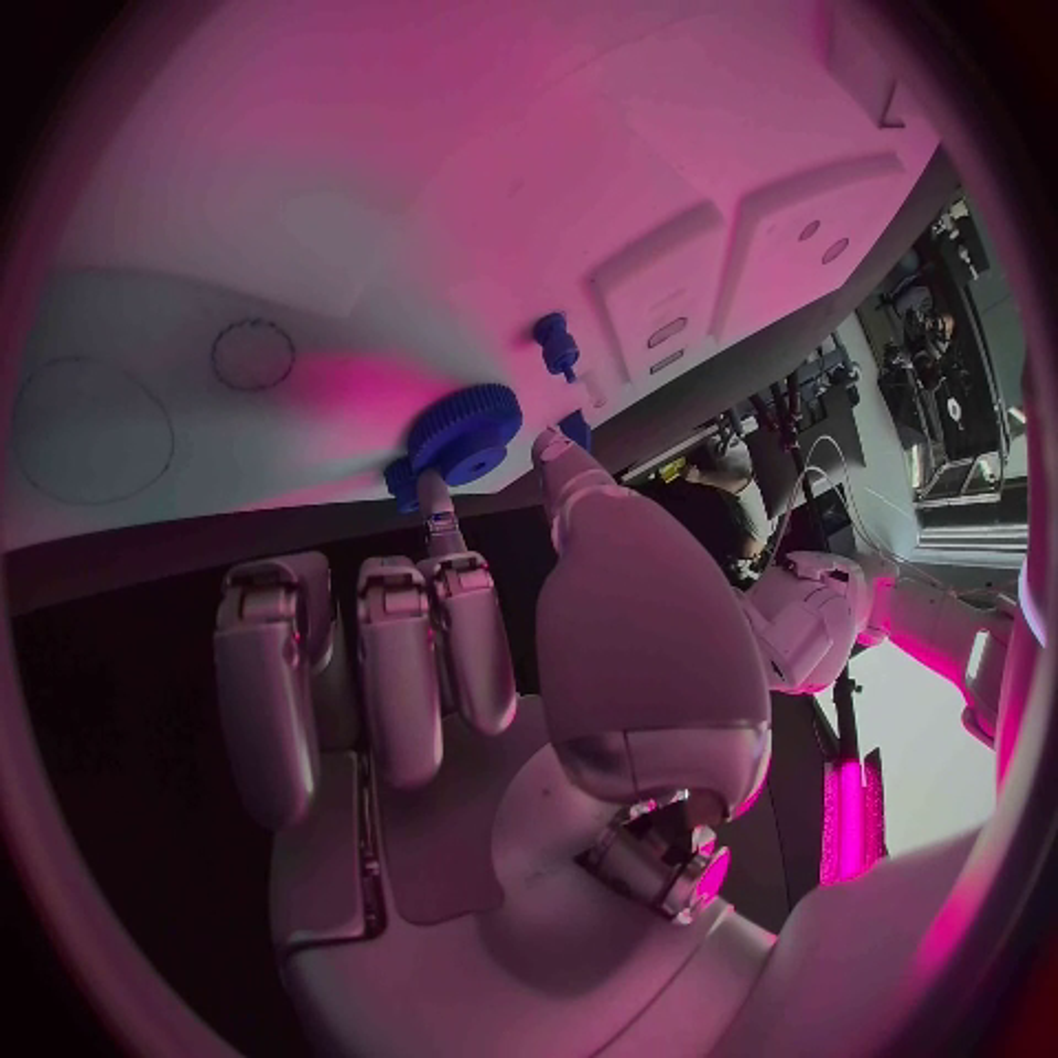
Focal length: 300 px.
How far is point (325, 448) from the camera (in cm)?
10.8
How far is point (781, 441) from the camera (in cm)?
58.2
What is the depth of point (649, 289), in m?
0.093
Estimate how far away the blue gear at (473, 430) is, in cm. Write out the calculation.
Actual size ~ 5.6 cm
Opposite edges: (409, 463), (518, 409)
Apparent size = sqrt((518 - 409)**2 + (463 - 409)**2) = 122 px
Depth = focal length * actual size / apparent size = 300 * 5.6 / 122 = 13.8 cm
